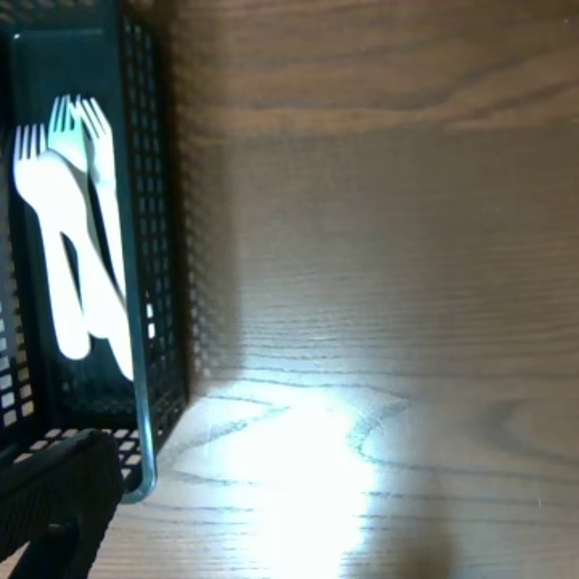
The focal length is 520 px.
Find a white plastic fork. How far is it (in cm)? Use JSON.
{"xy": [31, 135], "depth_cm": 33.5}
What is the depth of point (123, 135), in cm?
26.5
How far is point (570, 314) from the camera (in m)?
0.342
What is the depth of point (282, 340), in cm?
35.8
